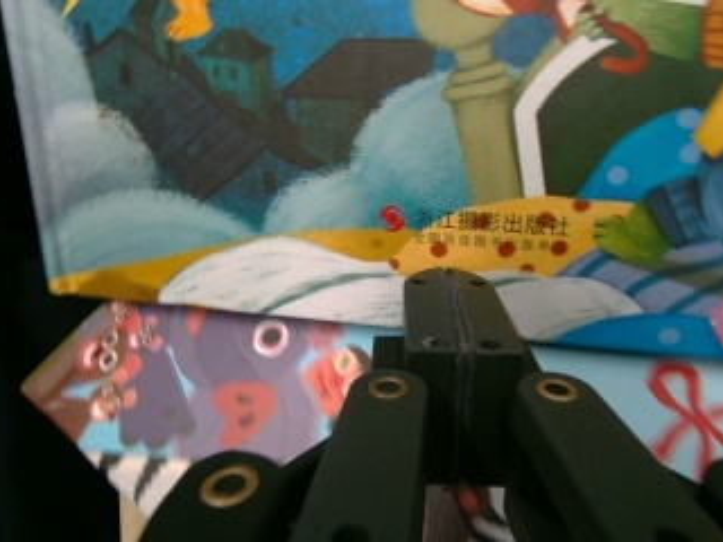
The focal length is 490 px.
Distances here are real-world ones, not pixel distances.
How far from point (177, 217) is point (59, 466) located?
151mm

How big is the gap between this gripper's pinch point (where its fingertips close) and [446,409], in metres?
0.04

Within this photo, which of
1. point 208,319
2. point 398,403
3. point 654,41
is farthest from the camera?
point 208,319

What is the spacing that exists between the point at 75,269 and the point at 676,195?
18.7 cm

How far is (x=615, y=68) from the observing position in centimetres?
12.9

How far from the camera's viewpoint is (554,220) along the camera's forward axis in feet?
0.45

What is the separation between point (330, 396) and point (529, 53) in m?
0.11

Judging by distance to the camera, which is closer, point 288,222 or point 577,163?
point 577,163

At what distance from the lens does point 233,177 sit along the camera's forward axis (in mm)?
157

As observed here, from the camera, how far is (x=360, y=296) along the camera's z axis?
14.7 centimetres

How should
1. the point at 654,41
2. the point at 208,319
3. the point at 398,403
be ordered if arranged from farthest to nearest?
the point at 208,319, the point at 654,41, the point at 398,403

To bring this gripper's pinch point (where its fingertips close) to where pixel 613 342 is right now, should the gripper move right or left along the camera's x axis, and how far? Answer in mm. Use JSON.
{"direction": "right", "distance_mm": 52}

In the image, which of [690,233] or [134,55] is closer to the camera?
[690,233]

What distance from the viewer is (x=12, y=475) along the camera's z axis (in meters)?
0.22

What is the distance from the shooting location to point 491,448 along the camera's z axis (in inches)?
2.97

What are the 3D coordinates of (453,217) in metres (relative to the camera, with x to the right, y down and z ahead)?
(0.027, -0.016, 0.144)

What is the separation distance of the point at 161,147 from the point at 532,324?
0.411 ft

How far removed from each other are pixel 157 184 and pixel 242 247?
0.04m

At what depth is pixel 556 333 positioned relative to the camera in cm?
12.4

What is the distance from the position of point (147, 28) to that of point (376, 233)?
9.6 centimetres

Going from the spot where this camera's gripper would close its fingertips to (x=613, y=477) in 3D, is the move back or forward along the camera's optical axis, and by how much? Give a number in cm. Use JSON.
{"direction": "back", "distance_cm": 6.1}

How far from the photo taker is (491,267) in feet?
0.47

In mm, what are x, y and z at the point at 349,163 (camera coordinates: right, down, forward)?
(-3, -32, 149)

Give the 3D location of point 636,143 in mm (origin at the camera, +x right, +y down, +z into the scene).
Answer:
(76, -35, 130)

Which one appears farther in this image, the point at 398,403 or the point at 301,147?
the point at 301,147

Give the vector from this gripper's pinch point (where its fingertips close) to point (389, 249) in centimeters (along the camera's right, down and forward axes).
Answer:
(-0.8, -1.3, 3.8)

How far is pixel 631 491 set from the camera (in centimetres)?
4.8
